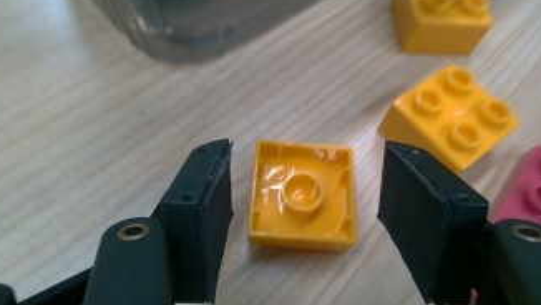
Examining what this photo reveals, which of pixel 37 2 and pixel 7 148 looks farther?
pixel 37 2

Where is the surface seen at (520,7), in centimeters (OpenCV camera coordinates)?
(12.4, -7.2, 17.5)

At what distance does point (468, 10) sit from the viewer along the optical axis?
0.465 feet

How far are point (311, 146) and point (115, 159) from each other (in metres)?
0.069

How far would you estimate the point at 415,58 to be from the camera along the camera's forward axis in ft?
0.511

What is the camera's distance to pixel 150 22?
15.8 centimetres

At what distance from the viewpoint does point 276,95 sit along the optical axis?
0.143 m

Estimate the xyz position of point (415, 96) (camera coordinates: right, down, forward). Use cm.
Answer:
(4.8, -1.9, 11.9)

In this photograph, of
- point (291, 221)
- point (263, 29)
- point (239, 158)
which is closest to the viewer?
point (291, 221)

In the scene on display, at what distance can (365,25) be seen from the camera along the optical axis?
0.538ft

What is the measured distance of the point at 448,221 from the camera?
67 mm

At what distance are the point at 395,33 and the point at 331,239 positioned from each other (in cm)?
10.6

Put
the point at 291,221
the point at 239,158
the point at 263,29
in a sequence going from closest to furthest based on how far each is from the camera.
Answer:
the point at 291,221 → the point at 239,158 → the point at 263,29

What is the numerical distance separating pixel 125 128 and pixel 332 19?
0.336ft

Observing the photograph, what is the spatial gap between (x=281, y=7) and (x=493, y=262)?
0.139m

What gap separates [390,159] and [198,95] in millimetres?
81

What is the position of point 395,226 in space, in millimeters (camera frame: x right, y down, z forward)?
(31, 18, 89)

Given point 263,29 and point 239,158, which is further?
point 263,29

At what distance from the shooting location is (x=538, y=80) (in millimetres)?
154

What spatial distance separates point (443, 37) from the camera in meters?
0.148

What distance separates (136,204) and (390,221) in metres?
0.080

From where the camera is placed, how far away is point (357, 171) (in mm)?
130

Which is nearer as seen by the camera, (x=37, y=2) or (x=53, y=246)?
(x=53, y=246)
